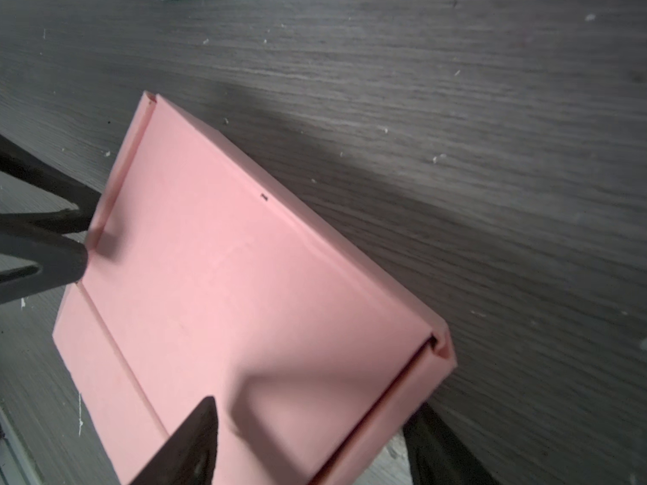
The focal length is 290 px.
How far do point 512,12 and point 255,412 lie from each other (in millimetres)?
160

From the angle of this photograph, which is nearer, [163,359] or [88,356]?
[163,359]

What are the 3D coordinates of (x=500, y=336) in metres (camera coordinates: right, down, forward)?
(0.062, 0.031, 0.103)

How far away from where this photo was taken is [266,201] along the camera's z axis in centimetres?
9.9

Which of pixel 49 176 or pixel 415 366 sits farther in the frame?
pixel 49 176

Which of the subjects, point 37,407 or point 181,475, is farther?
point 37,407

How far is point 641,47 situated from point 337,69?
0.336 feet

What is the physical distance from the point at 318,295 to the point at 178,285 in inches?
2.51

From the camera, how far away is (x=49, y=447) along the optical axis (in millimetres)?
229

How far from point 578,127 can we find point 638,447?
92 mm

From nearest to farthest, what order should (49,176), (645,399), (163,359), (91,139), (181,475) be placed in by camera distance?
(181,475) < (645,399) < (163,359) < (49,176) < (91,139)

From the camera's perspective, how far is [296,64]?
0.15m

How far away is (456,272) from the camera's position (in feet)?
0.36

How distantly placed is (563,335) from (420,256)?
0.05 meters

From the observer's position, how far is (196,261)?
111mm

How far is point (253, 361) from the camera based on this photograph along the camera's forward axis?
0.316ft

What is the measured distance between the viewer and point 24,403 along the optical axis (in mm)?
253

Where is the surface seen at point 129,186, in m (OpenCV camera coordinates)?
(-0.092, -0.025, 0.133)

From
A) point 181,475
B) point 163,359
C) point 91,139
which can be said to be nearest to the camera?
point 181,475

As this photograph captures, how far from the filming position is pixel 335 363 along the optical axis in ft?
0.27

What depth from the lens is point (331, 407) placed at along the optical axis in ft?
0.27

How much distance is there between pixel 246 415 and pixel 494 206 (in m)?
0.11

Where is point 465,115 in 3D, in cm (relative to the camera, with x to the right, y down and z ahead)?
(5.3, -4.5, 11.2)
